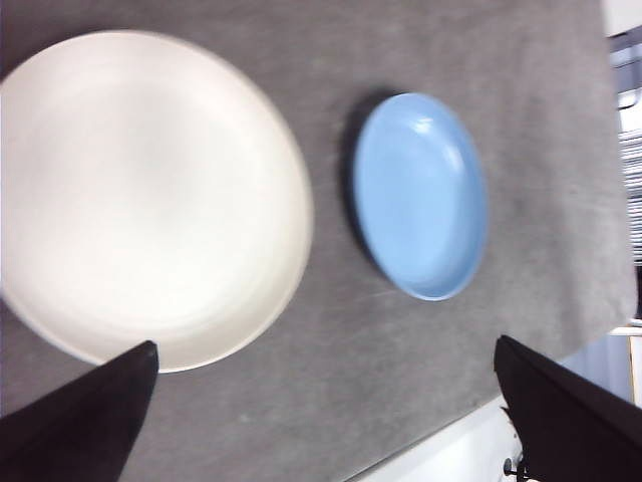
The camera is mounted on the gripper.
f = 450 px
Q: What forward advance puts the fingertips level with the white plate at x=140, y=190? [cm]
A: Around 17.3 cm forward.
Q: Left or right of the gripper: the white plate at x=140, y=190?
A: Pretty sure it's left.
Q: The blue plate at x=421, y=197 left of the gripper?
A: nope
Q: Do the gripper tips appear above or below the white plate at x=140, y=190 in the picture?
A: The gripper tips appear below the white plate at x=140, y=190 in the picture.
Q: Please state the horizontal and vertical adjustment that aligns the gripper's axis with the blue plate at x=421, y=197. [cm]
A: You'd move 9.4 cm right and 4.9 cm down.
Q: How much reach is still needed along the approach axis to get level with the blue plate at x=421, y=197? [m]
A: The blue plate at x=421, y=197 is 0.344 m ahead.
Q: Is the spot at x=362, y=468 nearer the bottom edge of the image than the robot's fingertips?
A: Yep.
